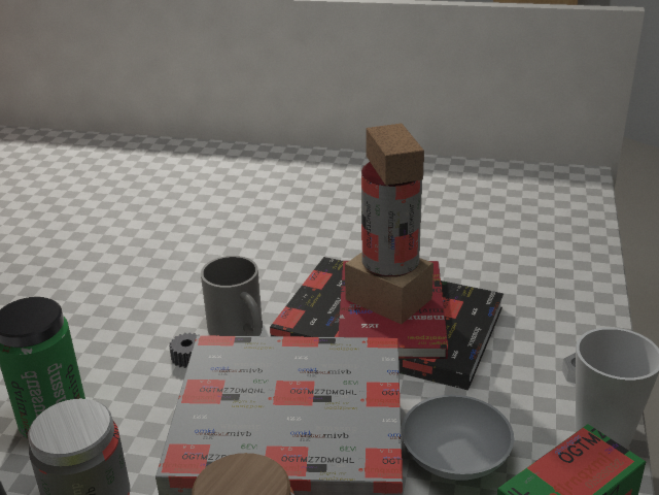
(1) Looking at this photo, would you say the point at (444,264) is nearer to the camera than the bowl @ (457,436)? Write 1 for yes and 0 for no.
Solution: 0
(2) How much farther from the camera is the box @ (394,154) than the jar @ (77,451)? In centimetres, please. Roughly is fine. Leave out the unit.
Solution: 14
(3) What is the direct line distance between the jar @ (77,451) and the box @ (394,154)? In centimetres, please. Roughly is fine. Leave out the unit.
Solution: 42
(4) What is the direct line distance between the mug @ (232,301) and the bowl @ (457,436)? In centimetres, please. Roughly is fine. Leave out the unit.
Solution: 30
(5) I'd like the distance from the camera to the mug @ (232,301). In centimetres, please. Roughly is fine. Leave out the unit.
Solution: 98
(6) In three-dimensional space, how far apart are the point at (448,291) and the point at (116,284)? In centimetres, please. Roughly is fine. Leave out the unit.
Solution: 43
